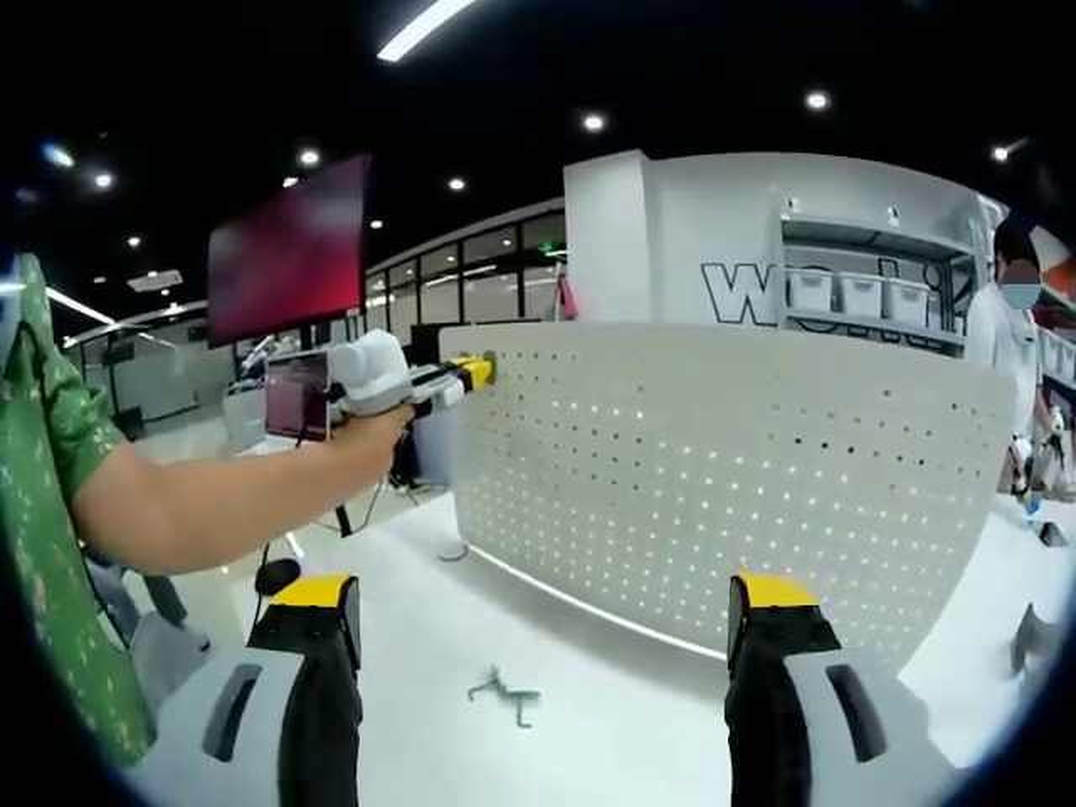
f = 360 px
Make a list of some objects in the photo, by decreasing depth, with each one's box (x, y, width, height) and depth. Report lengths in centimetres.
1. white storage bin: [787, 267, 45, 46], 149.2 cm
2. large flat screen monitor: [208, 155, 162, 191], 56.8 cm
3. white pegboard: [442, 324, 570, 343], 35.4 cm
4. green wire hook: [467, 666, 74, 64], 29.3 cm

